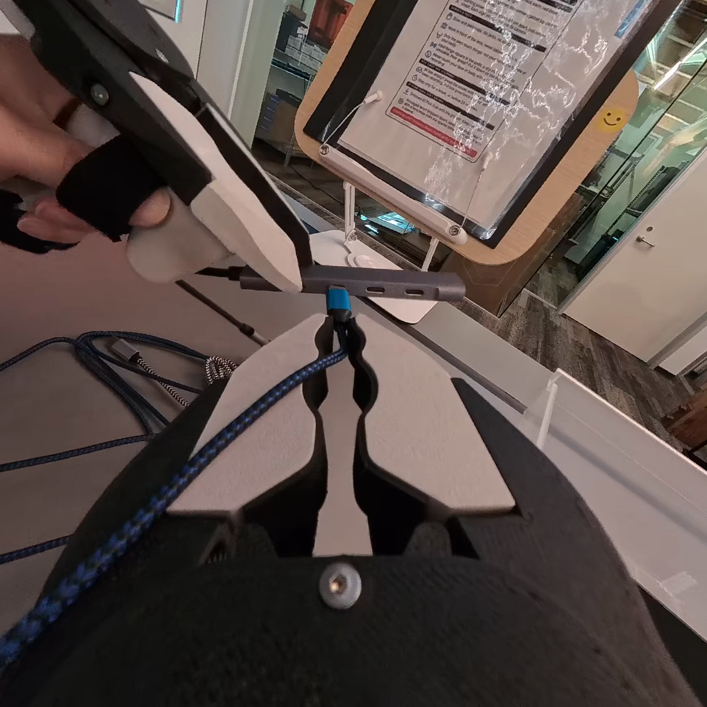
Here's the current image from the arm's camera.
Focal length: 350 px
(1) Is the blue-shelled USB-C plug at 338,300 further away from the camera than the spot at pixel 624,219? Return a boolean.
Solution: False
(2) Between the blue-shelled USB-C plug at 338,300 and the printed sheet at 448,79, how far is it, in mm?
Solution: Roughly 394 mm
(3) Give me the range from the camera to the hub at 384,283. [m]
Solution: Roughly 0.164 m
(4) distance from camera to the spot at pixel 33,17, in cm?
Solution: Roughly 9.5 cm
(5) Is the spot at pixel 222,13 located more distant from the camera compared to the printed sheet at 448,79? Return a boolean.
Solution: True
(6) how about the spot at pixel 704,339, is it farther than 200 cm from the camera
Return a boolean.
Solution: True
